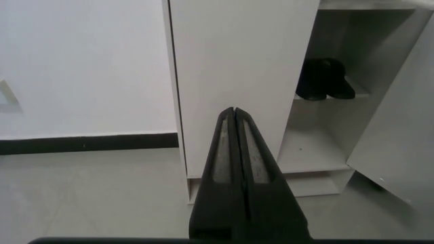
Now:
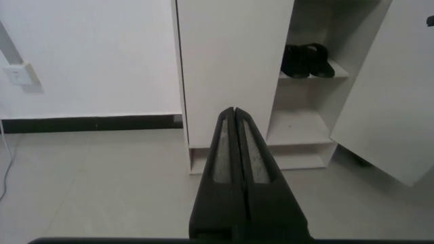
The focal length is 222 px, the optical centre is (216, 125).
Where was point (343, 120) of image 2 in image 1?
[364, 146]
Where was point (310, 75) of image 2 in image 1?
[328, 96]
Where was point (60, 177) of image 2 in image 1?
[39, 210]
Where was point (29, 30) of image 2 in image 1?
[1, 43]
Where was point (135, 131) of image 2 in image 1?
[128, 151]
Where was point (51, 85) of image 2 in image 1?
[31, 103]
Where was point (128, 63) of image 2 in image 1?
[117, 79]
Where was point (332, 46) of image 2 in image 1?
[348, 62]
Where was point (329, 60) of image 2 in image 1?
[347, 79]
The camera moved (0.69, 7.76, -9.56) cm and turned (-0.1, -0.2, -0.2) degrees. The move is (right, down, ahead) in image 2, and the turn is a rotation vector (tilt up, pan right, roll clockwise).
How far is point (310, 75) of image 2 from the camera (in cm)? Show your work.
Same point in image 1: (328, 96)
Lens distortion: small
Without the rotation = (328, 96) rotated by (0.1, 0.2, 0.2) degrees = (329, 96)
Shift in y = 96 - 75 = 21 px
Pixels from centre = 96 - 125 = -29 px
Depth = (focal length * move down - pixels from centre * move ahead) / shift = (222 * 7.76 - (-29) * (-9.56)) / 21 = (1722.72 - 277.24) / 21 = 1445.48 / 21 = 68.8 cm
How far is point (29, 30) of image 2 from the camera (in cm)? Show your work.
Same point in image 1: (1, 43)
Lens distortion: small
Without the rotation = (1, 43) rotated by (0.1, 0.2, 0.2) degrees = (3, 42)
Shift in x = 3 - 29 = -26 px
Pixels from centre = 3 - 216 = -213 px
Depth = (focal length * move right - pixels from centre * move ahead) / shift = (222 * 0.69 - (-213) * (-9.56)) / (-26) = (153.18 - 2036.28) / (-26) = -1883.1 / (-26) = 72.4 cm
